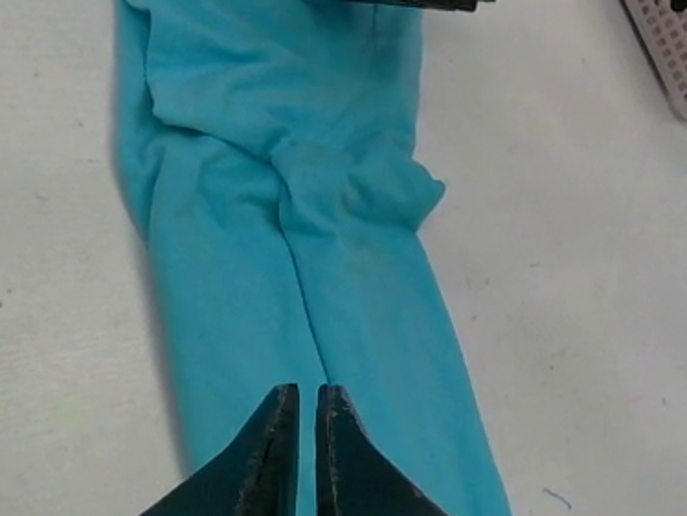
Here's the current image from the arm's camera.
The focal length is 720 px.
Seen from the camera, the spot at pixel (581, 452) lies at a depth of 43.5 centimeters.
Taking depth into account, the spot at pixel (208, 76) and the spot at pixel (195, 210) are 7.1 centimeters apart.
From the camera's viewpoint, the closer of the spot at pixel (248, 305) and the spot at pixel (553, 157) is the spot at pixel (248, 305).
The spot at pixel (270, 270) appears at a camera distance of 34.4 centimeters.
The distance from the camera to the spot at pixel (261, 390) is 32.4 centimeters.
Relative to the camera, the spot at pixel (195, 210) sits at a depth of 33.0 centimeters.
